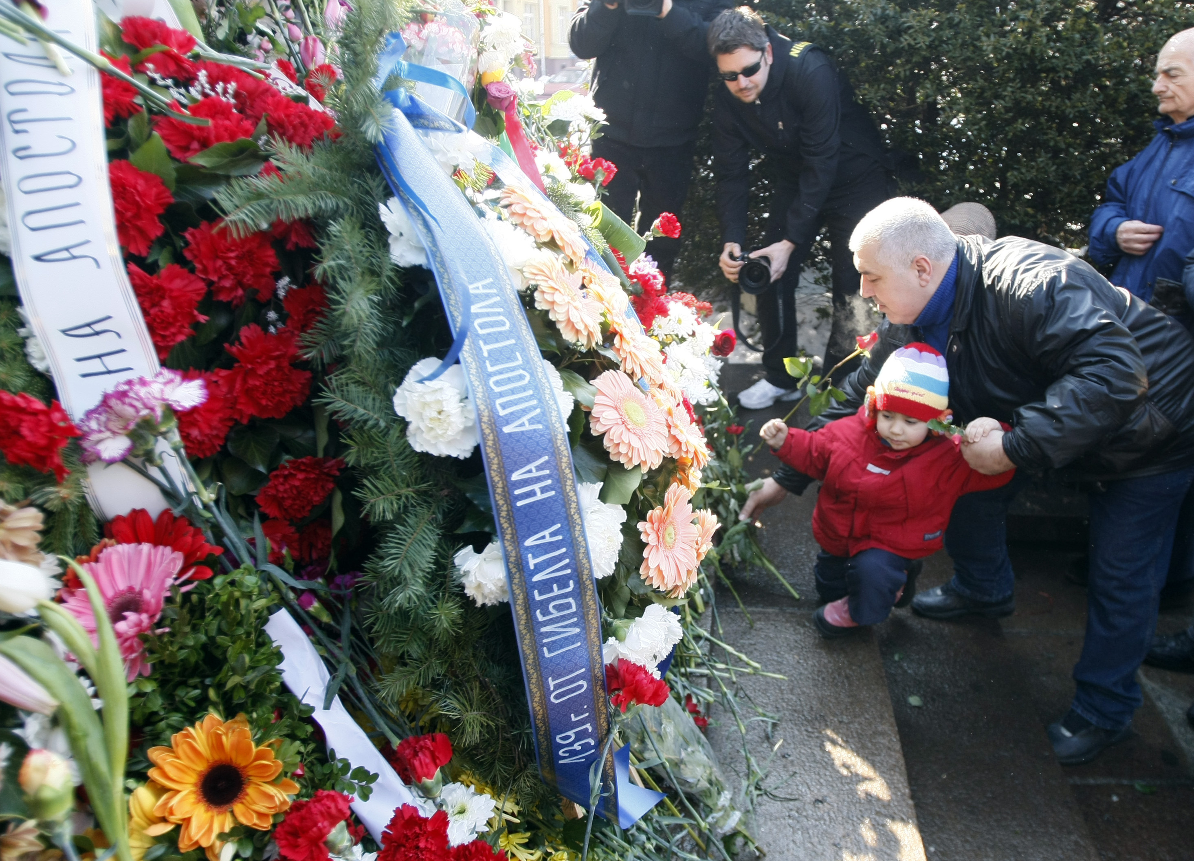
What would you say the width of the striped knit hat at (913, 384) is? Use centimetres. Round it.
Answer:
~18 cm
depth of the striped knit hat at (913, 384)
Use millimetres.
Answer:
~2405 mm
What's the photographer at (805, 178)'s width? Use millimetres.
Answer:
~532 mm
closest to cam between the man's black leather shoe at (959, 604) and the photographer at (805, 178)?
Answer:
The man's black leather shoe
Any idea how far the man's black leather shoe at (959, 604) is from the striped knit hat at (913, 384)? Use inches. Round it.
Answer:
~31 in
